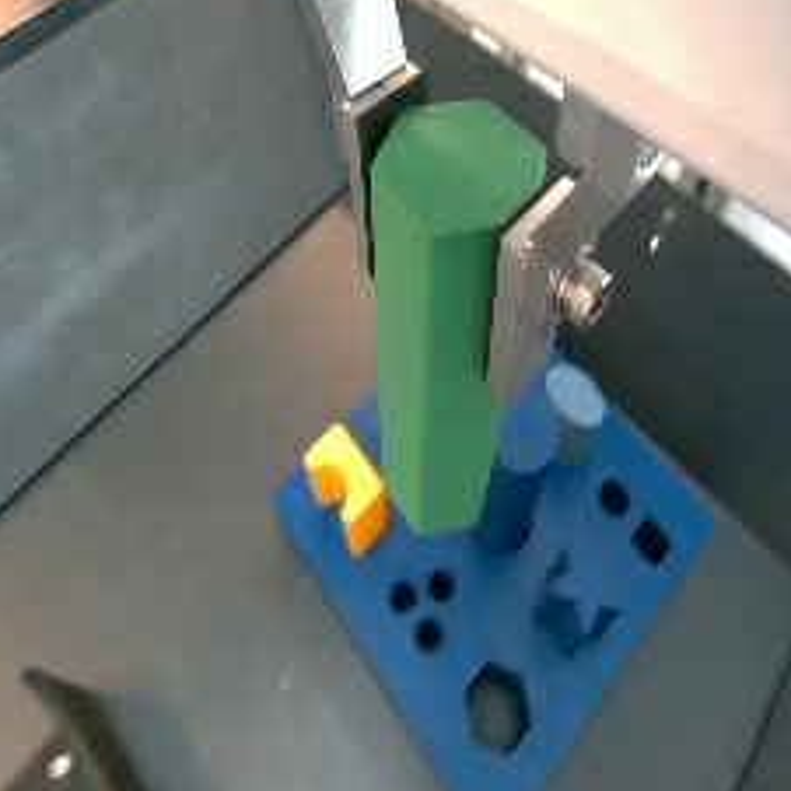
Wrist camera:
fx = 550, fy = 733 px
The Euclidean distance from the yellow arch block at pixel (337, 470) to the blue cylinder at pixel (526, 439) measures 12.8 centimeters.
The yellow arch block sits 35.9 centimeters from the camera.
